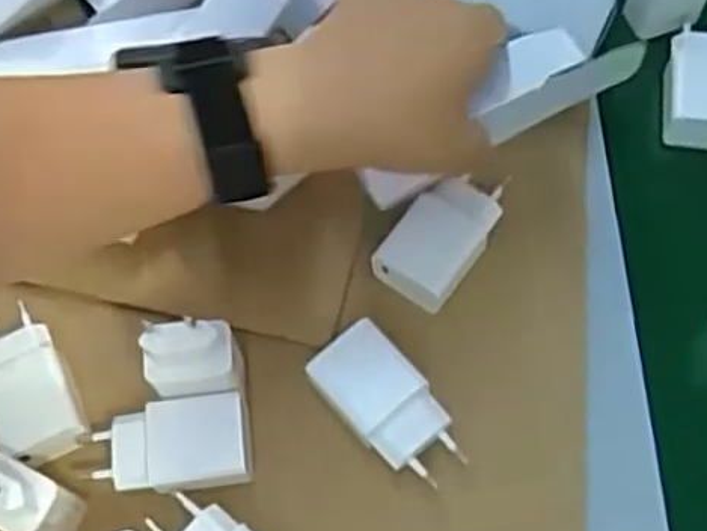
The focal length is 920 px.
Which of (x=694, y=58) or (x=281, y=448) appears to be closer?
(x=281, y=448)

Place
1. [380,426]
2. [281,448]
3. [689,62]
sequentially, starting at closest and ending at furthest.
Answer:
[380,426] < [281,448] < [689,62]

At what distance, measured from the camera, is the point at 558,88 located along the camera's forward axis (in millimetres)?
411

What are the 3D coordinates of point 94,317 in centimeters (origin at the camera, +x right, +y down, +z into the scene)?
(-13.3, 2.7, 46.8)

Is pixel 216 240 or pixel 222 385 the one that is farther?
pixel 216 240

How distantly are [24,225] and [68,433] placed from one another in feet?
0.443

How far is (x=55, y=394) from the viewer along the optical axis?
426mm

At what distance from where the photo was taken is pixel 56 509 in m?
0.395

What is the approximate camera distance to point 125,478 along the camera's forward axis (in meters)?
0.419

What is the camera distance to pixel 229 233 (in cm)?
47.8

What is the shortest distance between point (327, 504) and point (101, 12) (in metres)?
0.292

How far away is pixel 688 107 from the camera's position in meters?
0.493

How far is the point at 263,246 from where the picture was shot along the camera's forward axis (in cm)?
48.0

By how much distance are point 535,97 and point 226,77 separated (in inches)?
6.04

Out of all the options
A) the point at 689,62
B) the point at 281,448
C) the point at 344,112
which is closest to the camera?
the point at 344,112

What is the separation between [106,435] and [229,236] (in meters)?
0.119

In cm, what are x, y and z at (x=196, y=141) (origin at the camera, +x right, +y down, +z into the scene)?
(-5.7, -4.5, 33.3)

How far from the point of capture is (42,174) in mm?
325

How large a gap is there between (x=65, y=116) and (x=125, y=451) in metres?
0.170

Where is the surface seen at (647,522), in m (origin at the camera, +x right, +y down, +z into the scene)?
(0.142, 0.125, 0.448)

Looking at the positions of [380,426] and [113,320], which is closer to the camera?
[380,426]

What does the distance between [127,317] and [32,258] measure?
0.142m

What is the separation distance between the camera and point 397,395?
416mm
